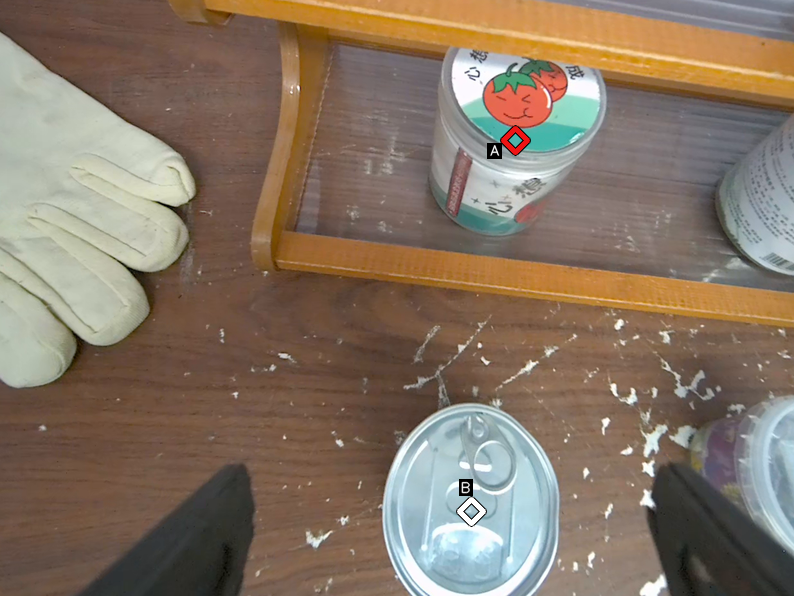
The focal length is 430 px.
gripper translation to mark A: 33 mm right; 36 mm up; 138 mm forward.
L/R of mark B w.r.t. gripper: Right.
